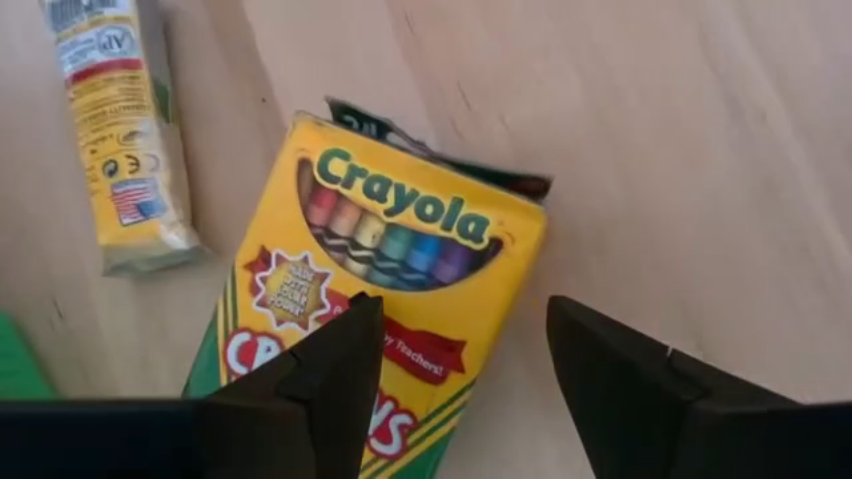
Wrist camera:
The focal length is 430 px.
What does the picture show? A dark two-fingered gripper is over a wooden surface holding a Crayola crayon box, a narrow printed package and part of a green object.
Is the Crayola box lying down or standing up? The Crayola box is lying down on its back.
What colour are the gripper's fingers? Black
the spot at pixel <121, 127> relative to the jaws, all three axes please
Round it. 0.11 meters to the left, then 0.04 meters up, then 0.04 meters forward
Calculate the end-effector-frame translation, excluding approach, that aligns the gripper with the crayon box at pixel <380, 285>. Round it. 0.02 meters to the left, then 0.01 meters up
